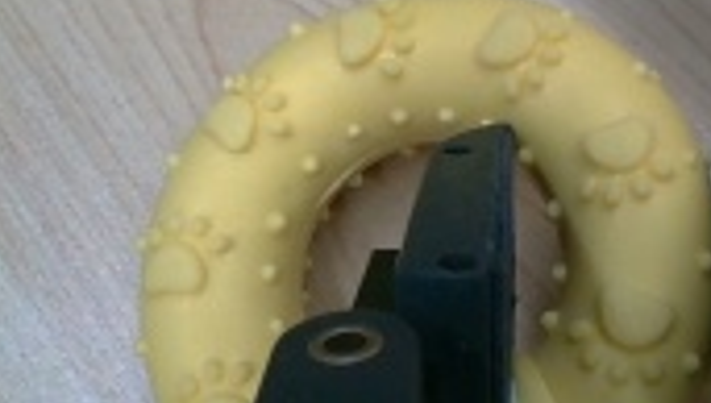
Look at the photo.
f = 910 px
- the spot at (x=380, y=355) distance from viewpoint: 0.07 metres.
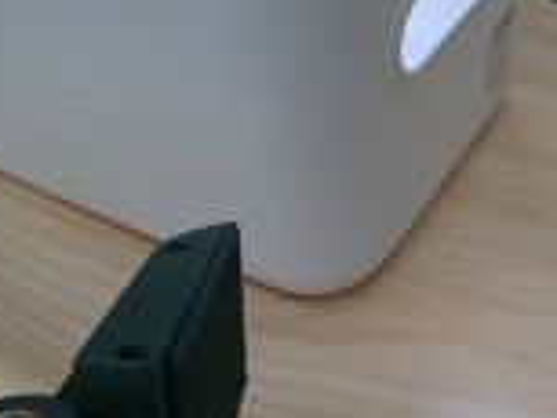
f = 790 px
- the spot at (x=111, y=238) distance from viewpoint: 0.35 metres.
